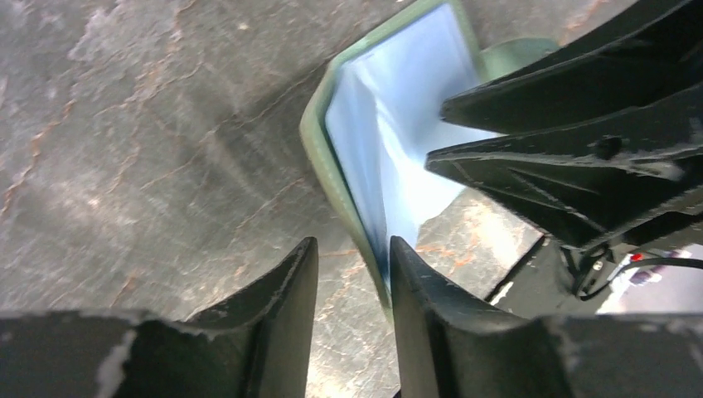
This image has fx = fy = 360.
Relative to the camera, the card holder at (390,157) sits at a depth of 7.2 inches.
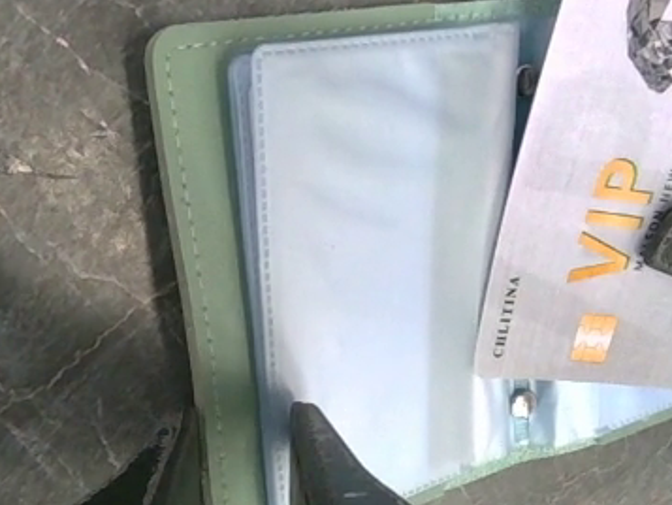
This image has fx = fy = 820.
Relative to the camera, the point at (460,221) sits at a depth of 6.6 inches.
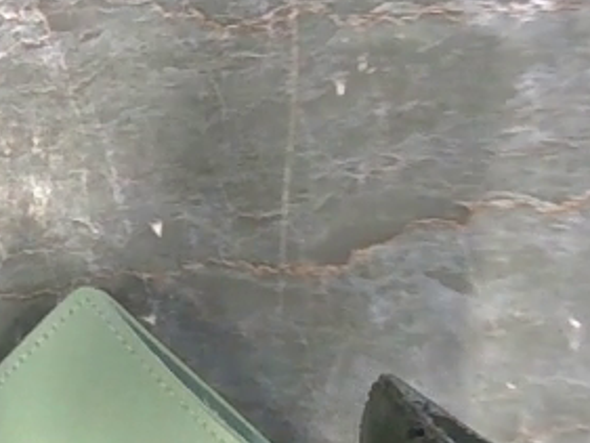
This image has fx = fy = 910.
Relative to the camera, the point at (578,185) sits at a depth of 8.9 inches.
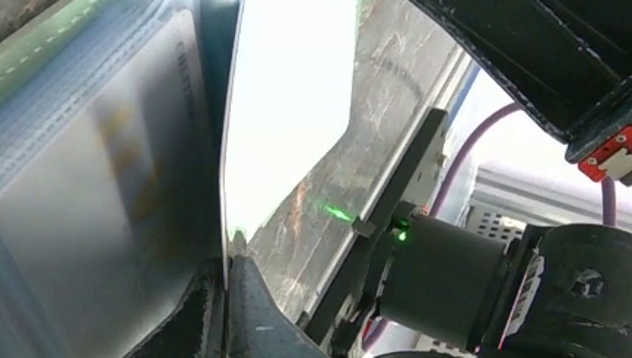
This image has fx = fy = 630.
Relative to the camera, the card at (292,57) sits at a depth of 6.8 inches.
